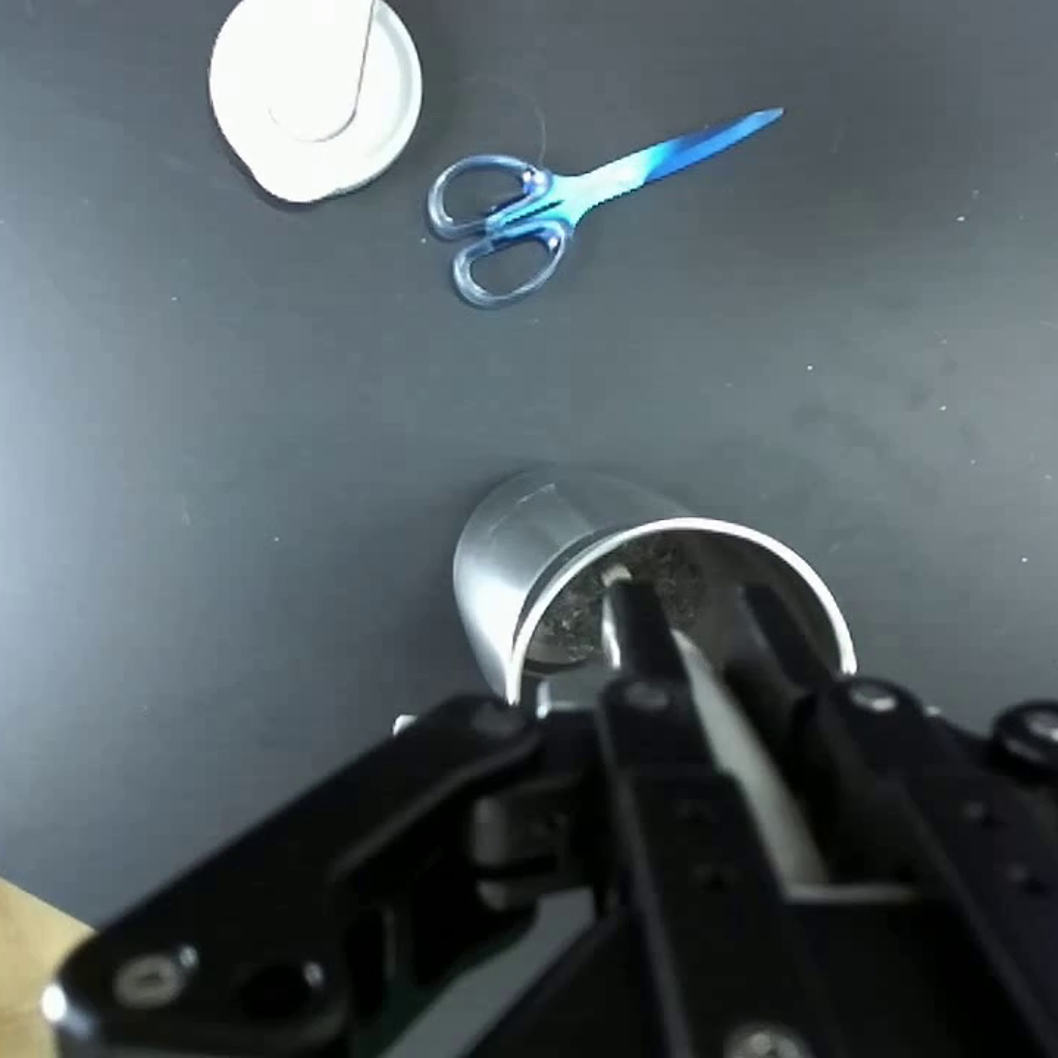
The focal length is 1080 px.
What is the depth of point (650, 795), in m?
0.101
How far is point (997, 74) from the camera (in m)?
0.483
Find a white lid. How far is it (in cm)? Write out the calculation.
Position in the image: (313, 75)
Edge pixels: (210, 101), (419, 101)
Span in pixels = 419 - 210 = 209 px
Actual span ≈ 8.6 cm
Depth = focal length * actual span / span in pixels = 1080 * 8.6 / 209 = 44.4 cm
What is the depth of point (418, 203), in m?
0.468
